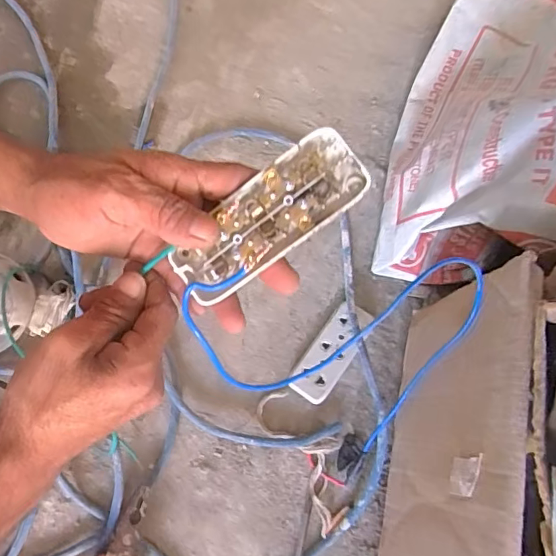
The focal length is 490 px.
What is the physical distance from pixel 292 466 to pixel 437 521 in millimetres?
159

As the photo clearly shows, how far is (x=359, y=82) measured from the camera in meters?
0.609

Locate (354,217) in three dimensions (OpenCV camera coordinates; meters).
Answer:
(0.080, -0.067, 0.567)

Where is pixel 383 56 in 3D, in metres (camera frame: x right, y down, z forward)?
(0.122, -0.270, 0.624)

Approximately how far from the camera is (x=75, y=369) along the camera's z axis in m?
0.239

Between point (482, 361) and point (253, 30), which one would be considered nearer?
point (482, 361)

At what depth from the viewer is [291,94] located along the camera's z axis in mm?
598

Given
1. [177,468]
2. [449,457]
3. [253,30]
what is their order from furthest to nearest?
[253,30]
[177,468]
[449,457]

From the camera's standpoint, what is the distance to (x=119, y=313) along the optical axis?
266 millimetres

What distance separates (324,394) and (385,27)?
461mm

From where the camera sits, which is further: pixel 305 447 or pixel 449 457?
pixel 305 447

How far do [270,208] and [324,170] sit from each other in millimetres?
34

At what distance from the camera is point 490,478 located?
333mm

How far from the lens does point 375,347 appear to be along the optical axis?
1.773 ft

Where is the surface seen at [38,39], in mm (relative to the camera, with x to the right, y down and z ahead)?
(-299, -296, 565)

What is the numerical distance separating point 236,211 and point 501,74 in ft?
1.496

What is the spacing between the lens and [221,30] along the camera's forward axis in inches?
23.89

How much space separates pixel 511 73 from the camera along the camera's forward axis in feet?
1.904

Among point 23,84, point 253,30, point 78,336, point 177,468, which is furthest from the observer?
point 253,30

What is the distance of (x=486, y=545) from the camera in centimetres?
31.9

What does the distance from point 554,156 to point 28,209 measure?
0.423 meters

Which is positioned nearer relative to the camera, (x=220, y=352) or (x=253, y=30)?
(x=220, y=352)

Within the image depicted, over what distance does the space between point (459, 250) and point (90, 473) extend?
443mm
